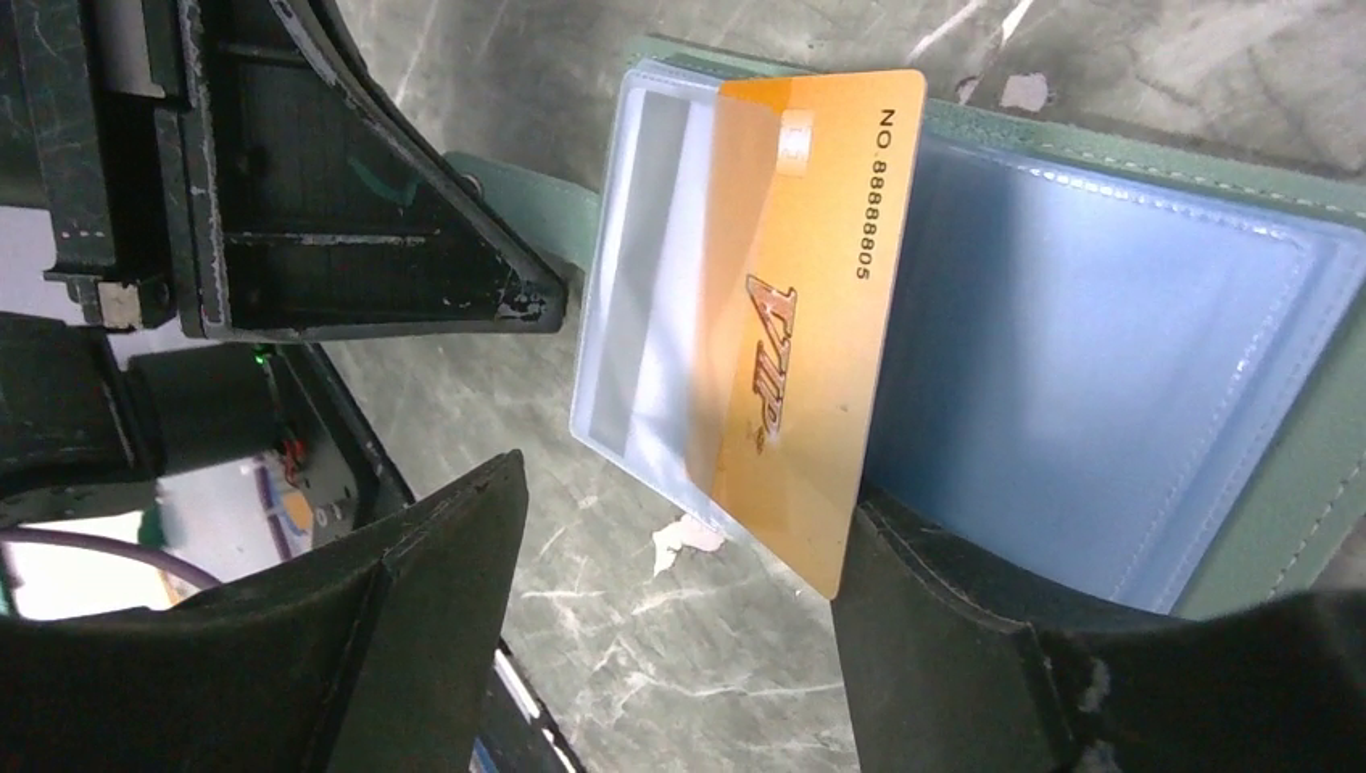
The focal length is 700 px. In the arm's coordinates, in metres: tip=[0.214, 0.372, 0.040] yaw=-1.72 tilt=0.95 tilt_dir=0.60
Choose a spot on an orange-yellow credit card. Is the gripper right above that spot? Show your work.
Orange-yellow credit card: at (817, 132)
Going straight down, the gripper lands at: (692, 462)
Offset right in the picture ≈ 0.032 m
Offset up in the picture ≈ 0.067 m
Picture right, in the arm's axes = (cos(yaw), sin(yaw)) = (cos(-1.72), sin(-1.72)) = (-0.149, -0.989)
Picture up, in the arm's axes = (-sin(yaw), cos(yaw)) = (0.989, -0.149)
Move = offset right × picture right + offset up × picture up = 0.032 × (-0.149, -0.989) + 0.067 × (0.989, -0.149) = (0.061, -0.042) m
New position = tip + move = (0.214, 0.372) + (0.061, -0.042) = (0.275, 0.330) m
Length of the move = √(0.061² + (-0.042)²) = 0.074 m
Lined up (within 0.02 m)? 0.074 ≥ 0.02, so no
